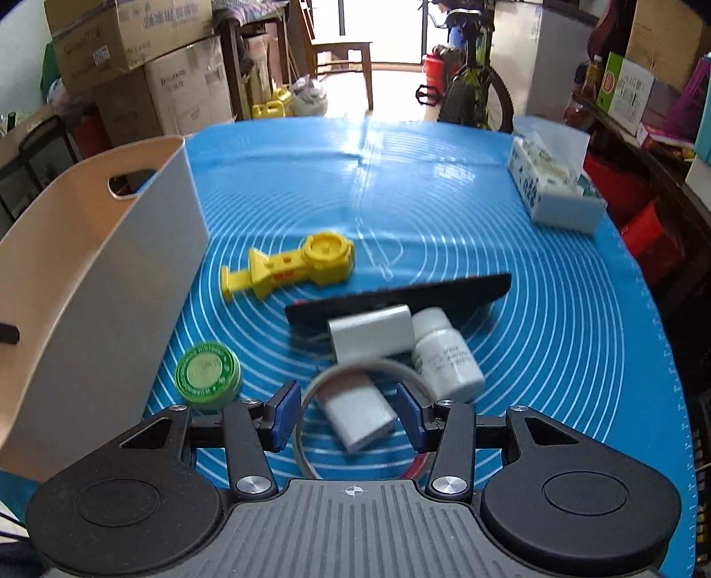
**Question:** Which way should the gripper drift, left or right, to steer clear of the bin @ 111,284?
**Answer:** right

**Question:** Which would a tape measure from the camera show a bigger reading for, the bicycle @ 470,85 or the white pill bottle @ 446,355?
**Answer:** the bicycle

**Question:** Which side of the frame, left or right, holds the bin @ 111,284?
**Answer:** left

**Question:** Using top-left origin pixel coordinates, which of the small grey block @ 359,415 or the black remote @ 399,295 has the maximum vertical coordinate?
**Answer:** the small grey block

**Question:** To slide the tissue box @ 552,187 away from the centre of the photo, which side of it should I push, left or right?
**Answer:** left

